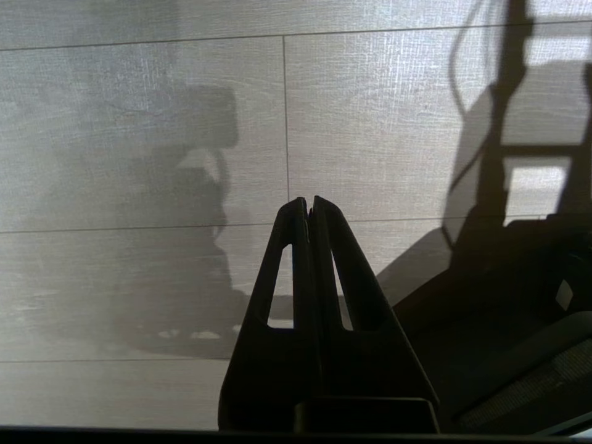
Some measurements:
Say how much deeper the surface at (184, 240) sits than the surface at (93, 35).
A: 2 inches B: 1 inch C: 4 inches D: 7 inches
Answer: C
is the surface at (258, 68) behind the surface at (76, 419) depth-wise
A: Yes B: No
Answer: B
How far from the camera would you say the surface at (515, 124) is?
A: 8 inches B: 36 inches C: 17 inches
Answer: C
Could you check if the surface at (222, 139) is closer to the camera than 30 inches?
A: No B: Yes
Answer: B
